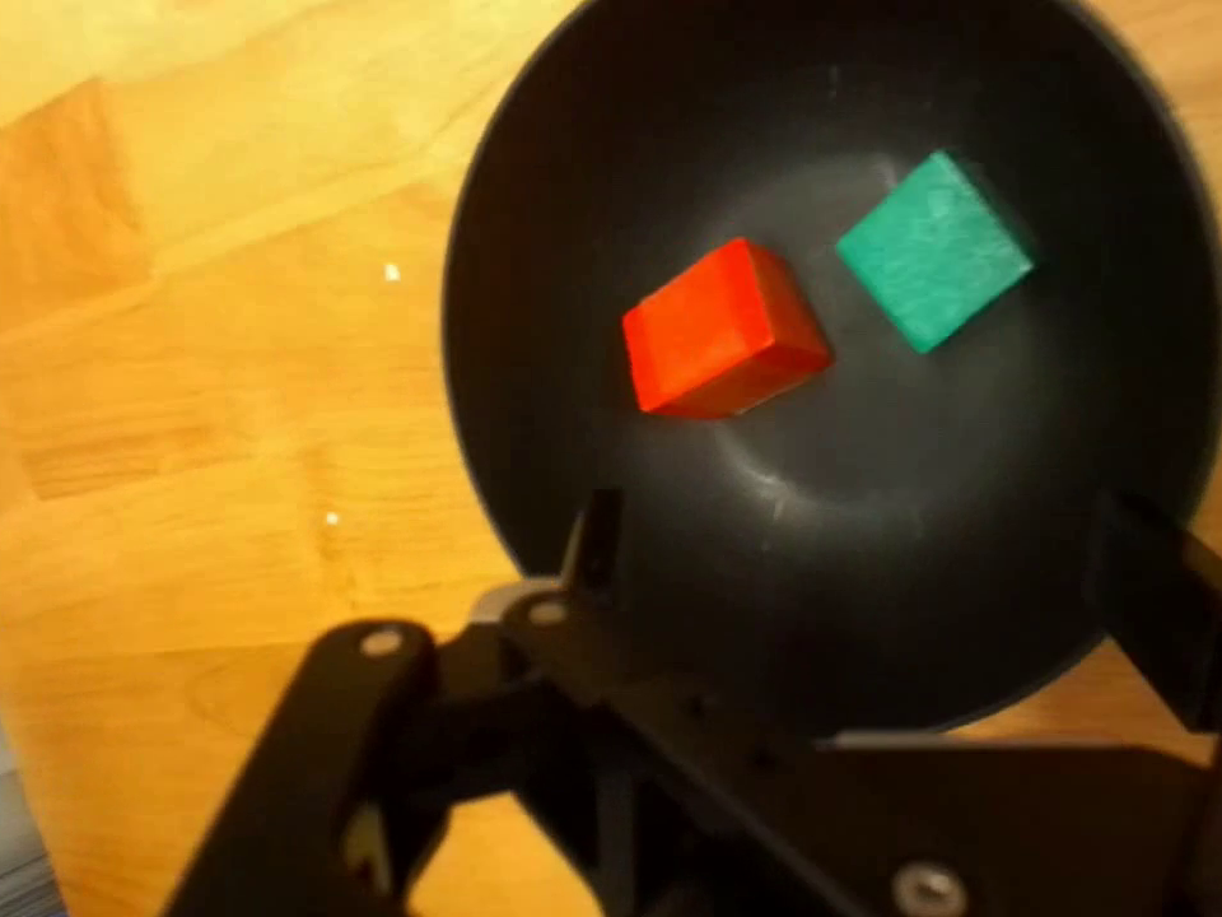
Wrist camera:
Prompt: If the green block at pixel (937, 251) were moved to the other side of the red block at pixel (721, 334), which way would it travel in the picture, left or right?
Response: left

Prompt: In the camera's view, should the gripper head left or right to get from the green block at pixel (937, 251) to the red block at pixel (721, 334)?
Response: left

